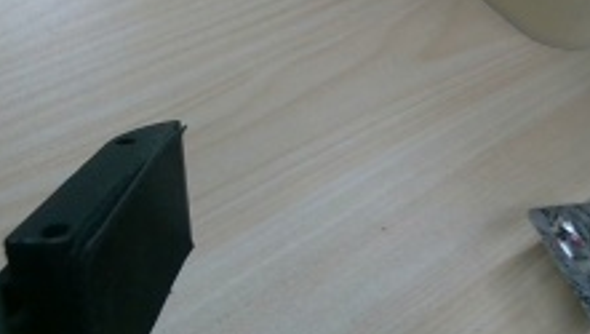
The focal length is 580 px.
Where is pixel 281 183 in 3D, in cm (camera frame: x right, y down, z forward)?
(-0.4, 0.6, 22.2)

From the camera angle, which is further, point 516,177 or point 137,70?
point 137,70

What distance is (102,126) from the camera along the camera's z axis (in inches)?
9.15

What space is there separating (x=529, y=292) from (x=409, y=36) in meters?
0.128

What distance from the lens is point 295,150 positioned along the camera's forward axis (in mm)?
230

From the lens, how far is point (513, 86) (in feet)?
0.833

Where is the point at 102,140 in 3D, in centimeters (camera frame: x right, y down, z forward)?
(-7.3, -1.1, 22.9)

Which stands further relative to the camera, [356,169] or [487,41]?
[487,41]

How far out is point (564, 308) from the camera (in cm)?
20.0

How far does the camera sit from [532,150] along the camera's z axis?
235 millimetres

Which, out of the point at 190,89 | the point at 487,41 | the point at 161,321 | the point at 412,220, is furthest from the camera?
the point at 487,41

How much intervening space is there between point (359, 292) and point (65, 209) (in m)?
0.141

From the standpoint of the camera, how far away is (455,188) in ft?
0.735

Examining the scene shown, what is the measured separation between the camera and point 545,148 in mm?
236

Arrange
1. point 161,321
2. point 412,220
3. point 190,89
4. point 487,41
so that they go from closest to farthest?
1. point 161,321
2. point 412,220
3. point 190,89
4. point 487,41

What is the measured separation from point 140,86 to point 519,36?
0.178m

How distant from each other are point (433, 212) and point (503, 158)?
0.135ft

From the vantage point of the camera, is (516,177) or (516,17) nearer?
(516,177)

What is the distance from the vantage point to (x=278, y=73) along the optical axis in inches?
9.88

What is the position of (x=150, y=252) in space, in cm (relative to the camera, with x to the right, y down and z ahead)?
(-2.0, 1.2, 8.7)

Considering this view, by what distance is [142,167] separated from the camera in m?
0.086

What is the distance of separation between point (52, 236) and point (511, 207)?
0.187m

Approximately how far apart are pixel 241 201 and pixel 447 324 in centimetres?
8.4
